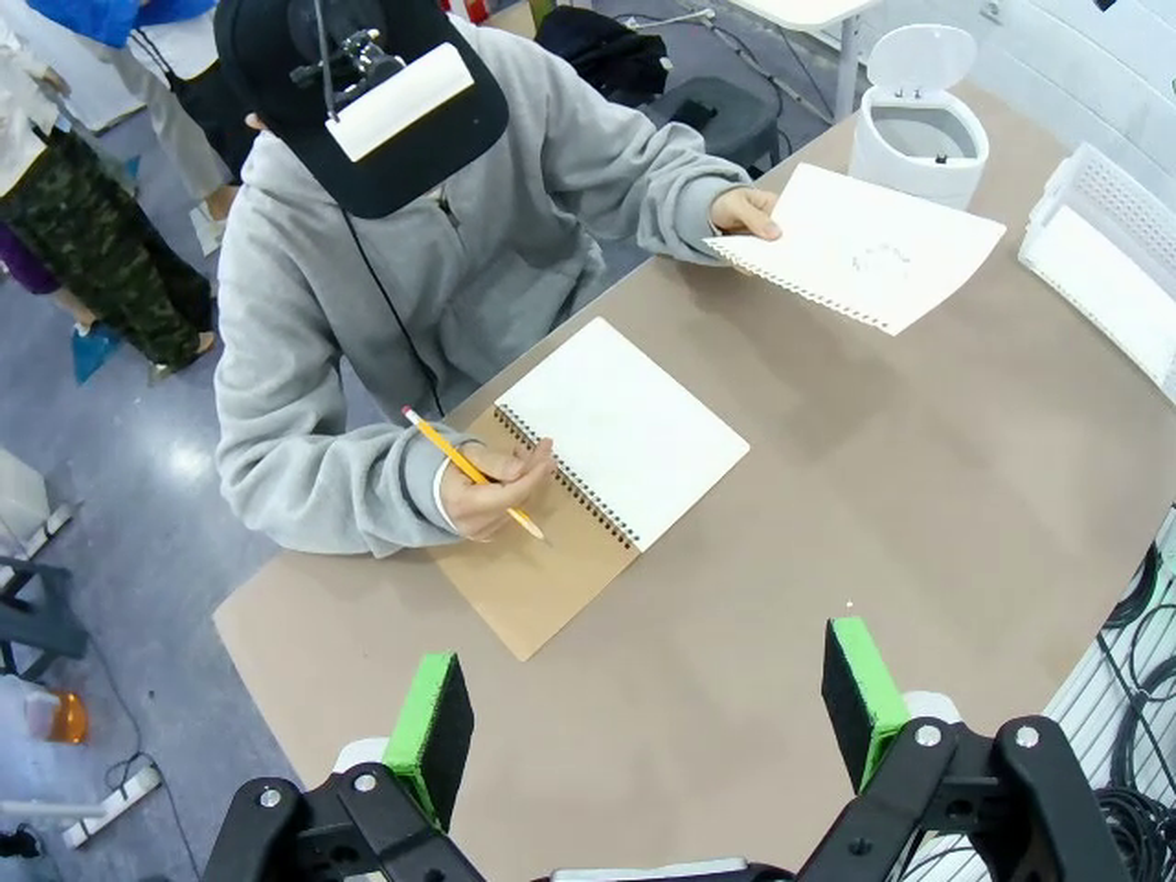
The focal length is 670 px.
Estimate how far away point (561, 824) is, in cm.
49.1
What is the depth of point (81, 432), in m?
1.849
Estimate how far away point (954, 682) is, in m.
0.484
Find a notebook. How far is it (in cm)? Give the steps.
Position in the image: (644, 449)
Endpoints: (454, 583), (675, 381)
Size in pixels = sqrt((675 - 454)^2 + (583 - 381)^2) = 299 px
Physical size ≈ 27.9 cm
Depth = focal length * physical size / size in pixels = 670 * 27.9 / 299 = 62.5 cm
